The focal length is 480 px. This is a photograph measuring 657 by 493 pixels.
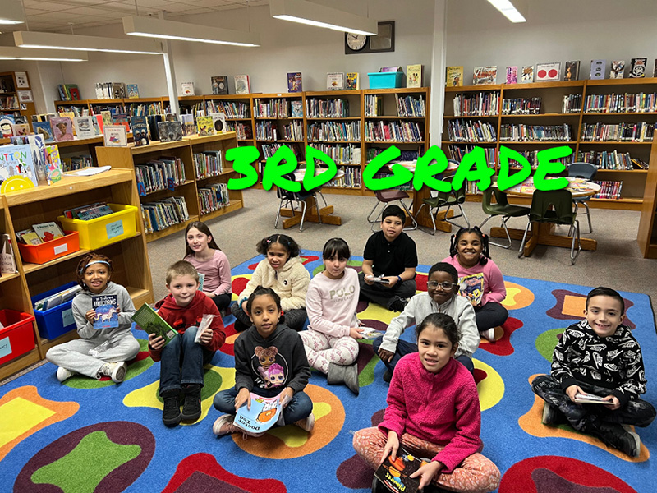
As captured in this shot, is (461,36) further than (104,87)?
No

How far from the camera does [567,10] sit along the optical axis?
21.5ft

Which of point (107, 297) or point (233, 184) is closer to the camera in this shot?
point (107, 297)

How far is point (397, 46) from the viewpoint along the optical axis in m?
7.65

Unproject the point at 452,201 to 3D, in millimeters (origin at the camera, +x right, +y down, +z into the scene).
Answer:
(1497, -542, 5809)

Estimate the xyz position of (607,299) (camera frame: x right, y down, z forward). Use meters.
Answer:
(1.30, 0.25, 2.24)

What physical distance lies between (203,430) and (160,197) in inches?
177

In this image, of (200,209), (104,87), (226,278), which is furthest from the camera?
(104,87)

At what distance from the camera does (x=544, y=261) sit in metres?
4.84

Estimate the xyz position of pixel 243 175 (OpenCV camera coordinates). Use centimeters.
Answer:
(-143, -120, 808)

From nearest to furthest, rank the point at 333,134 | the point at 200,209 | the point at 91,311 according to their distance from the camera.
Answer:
the point at 91,311, the point at 200,209, the point at 333,134

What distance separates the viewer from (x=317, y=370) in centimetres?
292

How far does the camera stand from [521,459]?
2.19 m

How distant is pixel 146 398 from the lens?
2.74 metres

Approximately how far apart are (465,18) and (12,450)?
290 inches

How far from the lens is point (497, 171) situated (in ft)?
23.9

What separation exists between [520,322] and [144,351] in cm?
270

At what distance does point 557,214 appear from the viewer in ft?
15.7

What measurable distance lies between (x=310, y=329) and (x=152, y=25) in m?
4.81

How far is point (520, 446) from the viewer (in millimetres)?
2273

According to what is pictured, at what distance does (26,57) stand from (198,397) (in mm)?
7712

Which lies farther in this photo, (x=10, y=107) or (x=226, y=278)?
(x=10, y=107)

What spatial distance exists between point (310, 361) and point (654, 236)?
4.01 m
